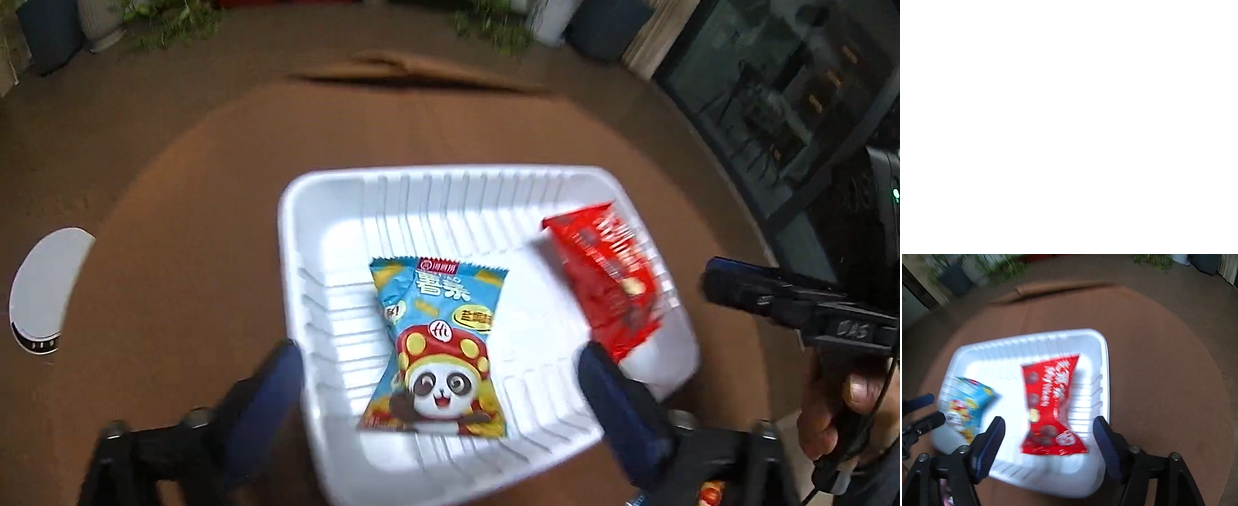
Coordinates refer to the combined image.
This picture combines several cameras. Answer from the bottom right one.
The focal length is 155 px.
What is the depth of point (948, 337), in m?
1.453
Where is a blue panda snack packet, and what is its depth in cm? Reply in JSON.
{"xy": [970, 402], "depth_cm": 21.2}
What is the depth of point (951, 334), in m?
1.455
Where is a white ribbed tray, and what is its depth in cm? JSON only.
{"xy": [988, 352], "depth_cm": 26.4}
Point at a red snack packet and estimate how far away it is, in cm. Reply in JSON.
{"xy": [1050, 405], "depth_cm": 16.6}
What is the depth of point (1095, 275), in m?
1.068
